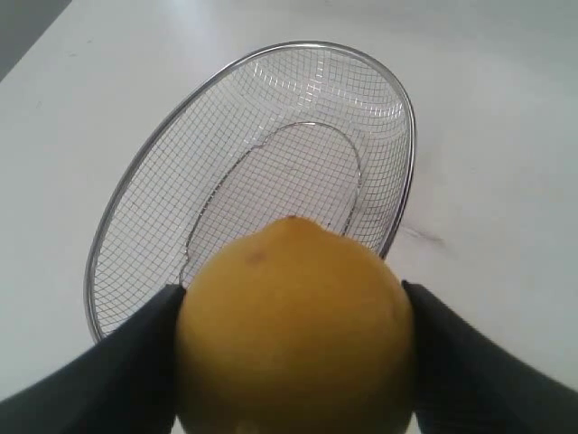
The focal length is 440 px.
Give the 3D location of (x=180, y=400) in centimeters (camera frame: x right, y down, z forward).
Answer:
(-2.3, 4.4, 9.7)

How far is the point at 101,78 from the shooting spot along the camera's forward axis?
1.718 feet

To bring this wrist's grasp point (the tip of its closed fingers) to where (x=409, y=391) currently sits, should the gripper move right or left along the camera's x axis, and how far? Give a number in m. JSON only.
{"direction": "right", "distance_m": 0.024}

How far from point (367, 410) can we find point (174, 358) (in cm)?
4.3

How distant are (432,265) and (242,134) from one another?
207 mm

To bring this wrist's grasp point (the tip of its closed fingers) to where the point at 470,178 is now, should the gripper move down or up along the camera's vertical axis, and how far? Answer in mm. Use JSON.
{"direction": "up", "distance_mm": 47}

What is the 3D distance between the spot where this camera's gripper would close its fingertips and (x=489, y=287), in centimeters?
26.4

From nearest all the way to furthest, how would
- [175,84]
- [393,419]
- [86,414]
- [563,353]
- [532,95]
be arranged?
[86,414], [393,419], [563,353], [532,95], [175,84]

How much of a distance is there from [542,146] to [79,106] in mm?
473

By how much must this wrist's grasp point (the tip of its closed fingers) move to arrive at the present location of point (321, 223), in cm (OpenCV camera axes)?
(2.8, -0.9, 26.2)

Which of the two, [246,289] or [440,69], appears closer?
[246,289]

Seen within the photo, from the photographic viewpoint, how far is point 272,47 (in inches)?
16.05

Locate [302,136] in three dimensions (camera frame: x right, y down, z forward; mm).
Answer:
(15, -58, 426)

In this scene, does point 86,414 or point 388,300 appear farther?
point 388,300

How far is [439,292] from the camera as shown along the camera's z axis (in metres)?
0.340

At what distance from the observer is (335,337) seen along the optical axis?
0.085 metres

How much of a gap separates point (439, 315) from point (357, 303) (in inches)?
0.81

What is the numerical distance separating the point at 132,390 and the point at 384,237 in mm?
246

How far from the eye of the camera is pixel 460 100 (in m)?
0.415

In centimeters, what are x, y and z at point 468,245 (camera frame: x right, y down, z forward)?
(14.2, 3.8, 35.2)

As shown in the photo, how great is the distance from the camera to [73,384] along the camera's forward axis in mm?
72

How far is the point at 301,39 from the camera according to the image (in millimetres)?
489

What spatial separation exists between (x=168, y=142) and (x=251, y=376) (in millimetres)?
333

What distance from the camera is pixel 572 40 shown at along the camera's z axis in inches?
16.53

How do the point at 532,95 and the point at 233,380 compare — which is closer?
the point at 233,380

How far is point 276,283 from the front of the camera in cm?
9.0

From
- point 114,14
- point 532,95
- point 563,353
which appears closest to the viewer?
point 563,353
